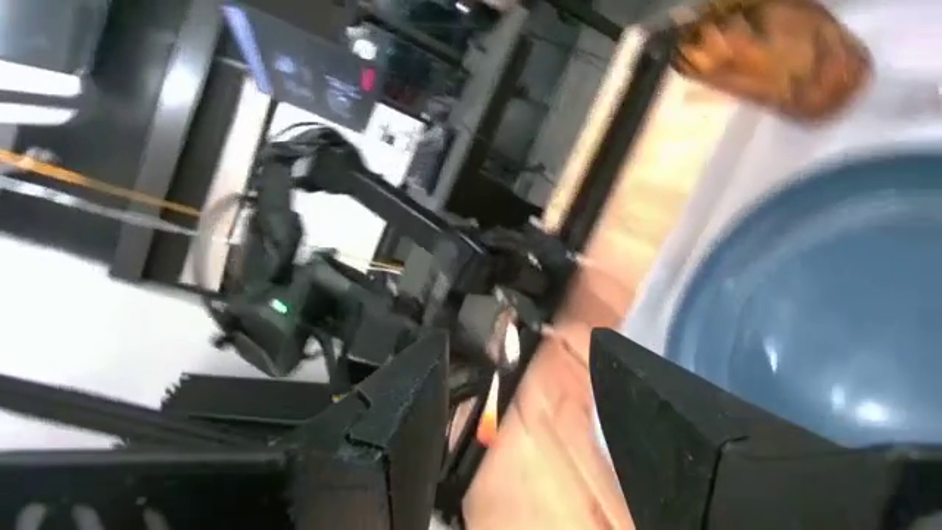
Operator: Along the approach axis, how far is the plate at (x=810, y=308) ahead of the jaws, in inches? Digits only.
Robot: 7.8
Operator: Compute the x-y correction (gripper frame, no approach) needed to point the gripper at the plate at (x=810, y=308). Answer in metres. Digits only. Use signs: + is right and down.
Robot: [0.214, 0.085]
